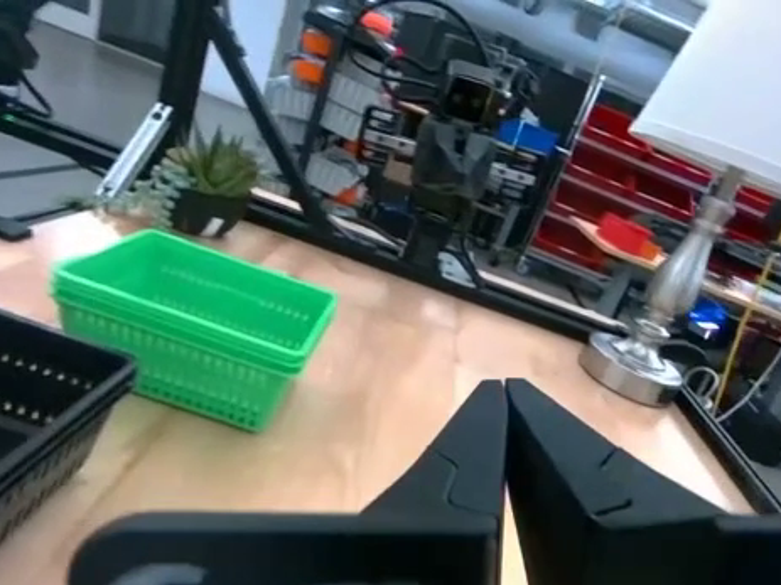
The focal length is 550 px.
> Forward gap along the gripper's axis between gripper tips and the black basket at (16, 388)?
Around 13.8 cm.
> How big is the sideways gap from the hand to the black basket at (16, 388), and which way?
Left 22.3 cm.
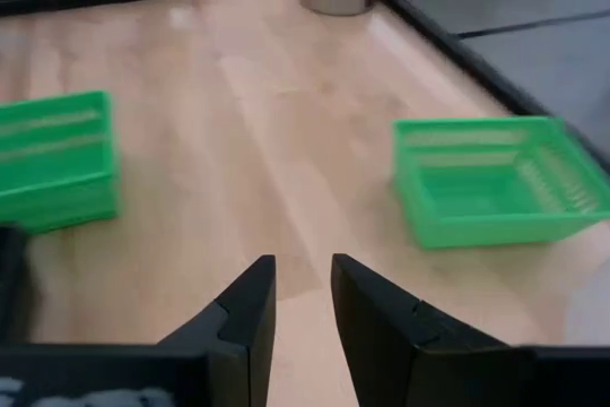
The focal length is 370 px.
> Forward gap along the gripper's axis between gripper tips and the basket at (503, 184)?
Around 24.0 cm.
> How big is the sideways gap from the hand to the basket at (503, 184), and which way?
Right 21.7 cm.
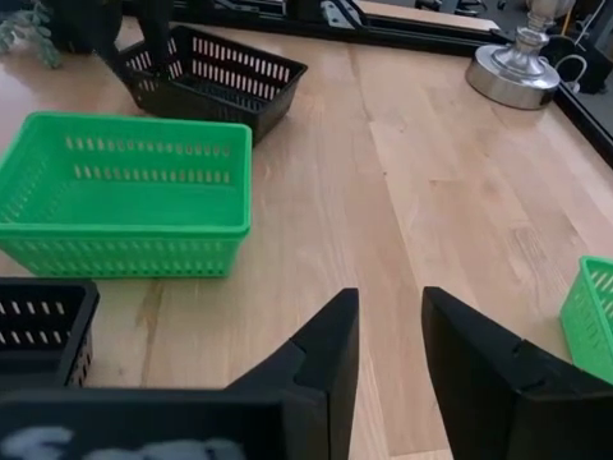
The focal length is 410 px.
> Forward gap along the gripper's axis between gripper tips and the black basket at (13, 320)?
Around 8.7 cm.
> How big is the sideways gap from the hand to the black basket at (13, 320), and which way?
Left 18.6 cm.
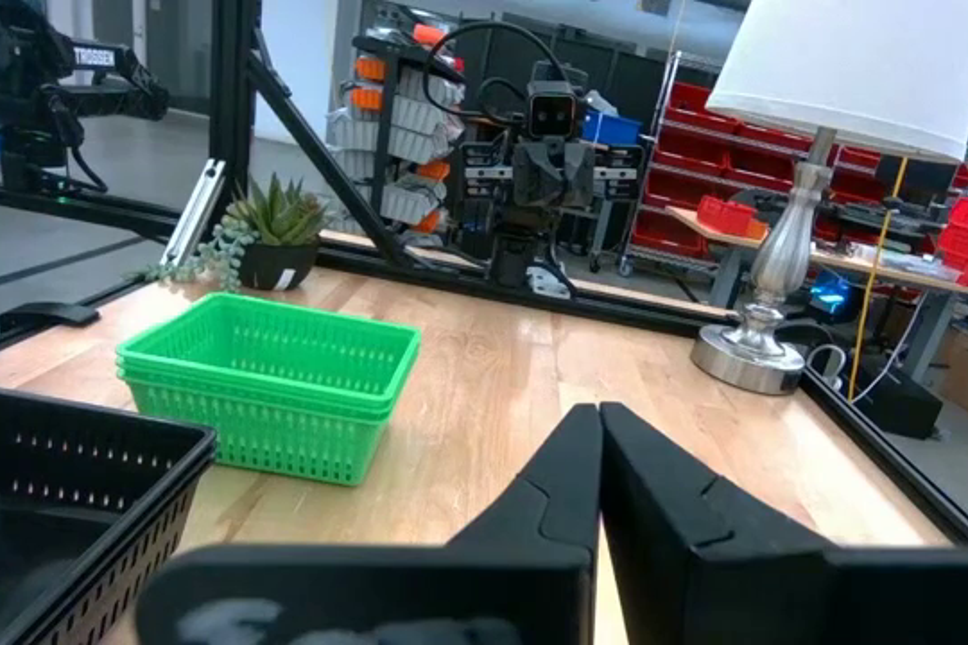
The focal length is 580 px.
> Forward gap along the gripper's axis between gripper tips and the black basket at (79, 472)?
Around 13.3 cm.
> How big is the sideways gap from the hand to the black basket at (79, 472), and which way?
Left 22.7 cm.
